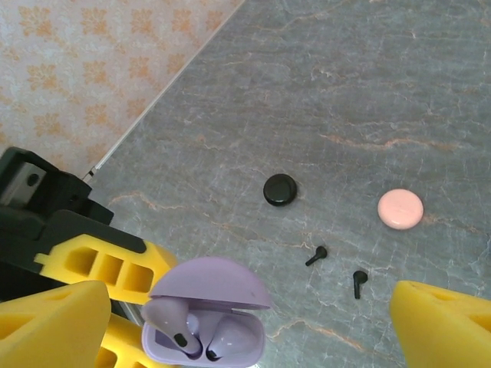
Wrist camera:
- If a tool sits on the left side of the black buds at x=318, y=255 in the camera's view and pushes it sideways, will the black buds at x=318, y=255 move away from the gripper?
- Yes.
- Does moving the lid at x=211, y=280 a short way to the left in the image take it farther from the black buds at x=318, y=255?
- Yes.
